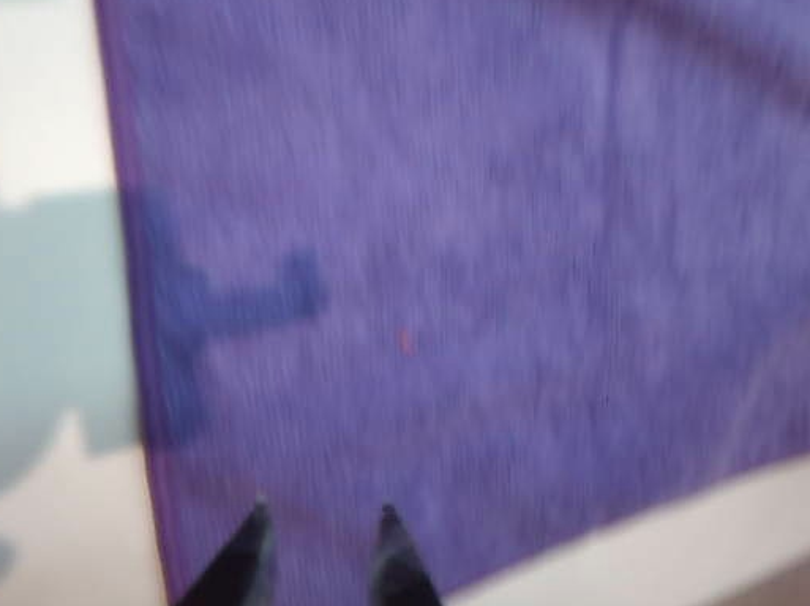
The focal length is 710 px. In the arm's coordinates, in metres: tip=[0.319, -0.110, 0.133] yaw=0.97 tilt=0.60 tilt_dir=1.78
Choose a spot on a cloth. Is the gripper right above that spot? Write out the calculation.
Cloth: pixel (509, 179)
Where the gripper would land: (194, 362)
Gap right in the picture ≈ 0.090 m
Gap up in the picture ≈ 0.048 m
Picture right, in the arm's axes = (cos(yaw), sin(yaw)) = (cos(0.97), sin(0.97)) = (0.565, 0.825)
Picture up, in the arm's axes = (-sin(yaw), cos(yaw)) = (-0.825, 0.565)
Move = gap right · picture right + gap up · picture up = 0.090 · (0.565, 0.825) + 0.048 · (-0.825, 0.565) = (0.011, 0.101) m
New position = tip + move = (0.319, -0.110) + (0.011, 0.101) = (0.330, -0.009) m
Distance to move = √(0.011² + 0.101²) = 0.102 m
Lined up (within 0.02 m)? 0.102 ≥ 0.02, so no
